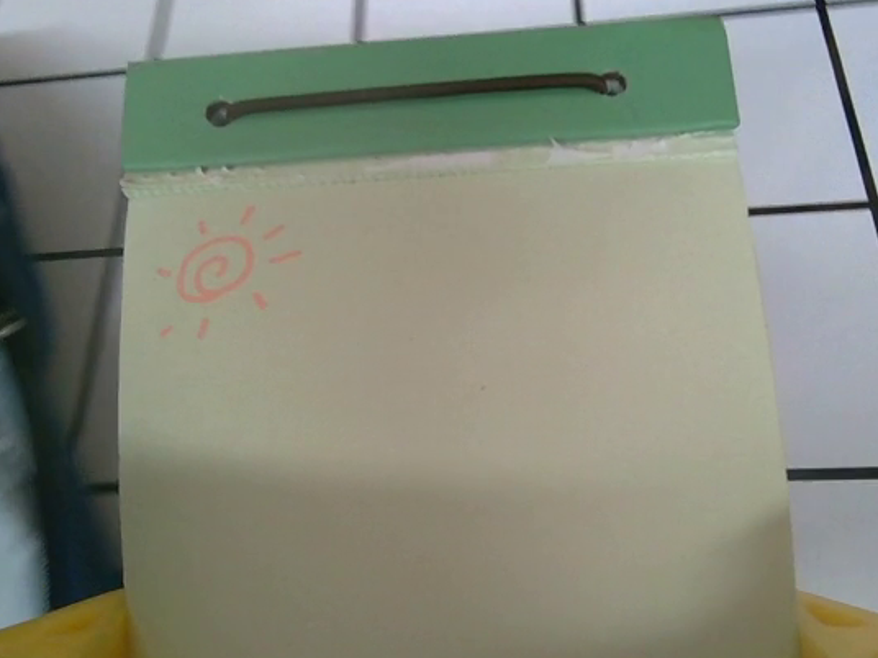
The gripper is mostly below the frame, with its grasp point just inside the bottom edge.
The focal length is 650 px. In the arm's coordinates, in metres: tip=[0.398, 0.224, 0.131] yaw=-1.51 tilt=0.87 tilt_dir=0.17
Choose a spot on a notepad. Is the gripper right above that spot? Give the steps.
Notepad: pixel (436, 398)
Spot straight below the gripper: (449, 626)
Error right in the picture ≈ 0.003 m
Error up in the picture ≈ 0.025 m
Picture right, in the arm's axes = (cos(yaw), sin(yaw)) = (cos(-1.51), sin(-1.51)) = (0.061, -0.998)
Picture up, in the arm's axes = (-sin(yaw), cos(yaw)) = (0.998, 0.061)
Move = error right × picture right + error up × picture up = 0.003 × (0.061, -0.998) + 0.025 × (0.998, 0.061) = (0.025, -0.001) m
Target = tip + move = (0.398, 0.224) + (0.025, -0.001) = (0.423, 0.223) m
Length of the move = √(0.025² + (-0.001)²) = 0.025 m
Lined up (within 0.02 m)? 0.025 ≥ 0.02, so no
